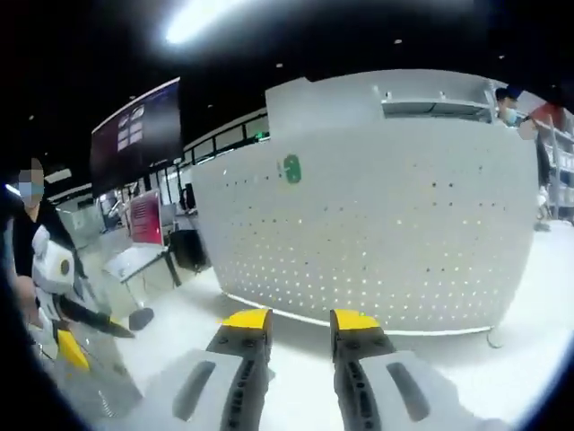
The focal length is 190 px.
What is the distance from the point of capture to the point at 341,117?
7.910 ft

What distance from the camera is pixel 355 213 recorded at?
0.265m

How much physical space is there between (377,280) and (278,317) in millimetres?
248

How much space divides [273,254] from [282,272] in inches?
1.59

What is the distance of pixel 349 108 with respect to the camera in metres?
2.328

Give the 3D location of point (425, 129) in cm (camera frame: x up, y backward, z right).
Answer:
(11.9, -18.6, 16.7)

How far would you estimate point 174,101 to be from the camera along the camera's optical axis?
474 millimetres

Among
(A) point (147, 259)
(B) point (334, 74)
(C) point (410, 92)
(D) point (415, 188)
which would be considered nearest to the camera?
(D) point (415, 188)

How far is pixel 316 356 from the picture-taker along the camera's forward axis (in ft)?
0.914

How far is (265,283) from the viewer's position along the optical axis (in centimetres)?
39.8

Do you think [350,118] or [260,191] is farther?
[350,118]

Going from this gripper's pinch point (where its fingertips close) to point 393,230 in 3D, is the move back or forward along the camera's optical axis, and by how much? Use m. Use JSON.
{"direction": "forward", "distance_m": 0.118}

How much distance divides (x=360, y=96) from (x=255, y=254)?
9.148 ft

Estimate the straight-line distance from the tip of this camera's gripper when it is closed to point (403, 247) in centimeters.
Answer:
18.5

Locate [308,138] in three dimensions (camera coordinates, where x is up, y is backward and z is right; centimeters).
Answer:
(12.2, -26.4, 1.5)

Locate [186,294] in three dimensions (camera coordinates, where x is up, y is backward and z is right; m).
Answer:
(-0.240, -0.511, -0.363)

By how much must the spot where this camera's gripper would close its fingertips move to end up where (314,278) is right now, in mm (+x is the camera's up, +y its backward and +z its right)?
(-50, -205, 18)

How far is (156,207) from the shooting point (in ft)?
1.973

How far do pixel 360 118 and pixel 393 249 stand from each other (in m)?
2.643

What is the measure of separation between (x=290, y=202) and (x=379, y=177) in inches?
5.77

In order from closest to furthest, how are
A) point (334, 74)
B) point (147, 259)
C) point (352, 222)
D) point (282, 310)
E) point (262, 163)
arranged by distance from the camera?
point (352, 222) → point (262, 163) → point (282, 310) → point (147, 259) → point (334, 74)

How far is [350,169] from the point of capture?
250mm

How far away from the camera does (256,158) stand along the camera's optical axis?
31.5cm

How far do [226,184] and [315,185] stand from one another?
0.636ft

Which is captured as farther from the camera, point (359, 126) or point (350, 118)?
point (350, 118)

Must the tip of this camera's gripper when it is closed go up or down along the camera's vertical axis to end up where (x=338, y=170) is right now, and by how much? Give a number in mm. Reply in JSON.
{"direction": "up", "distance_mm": 127}

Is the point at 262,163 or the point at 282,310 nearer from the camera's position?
the point at 262,163
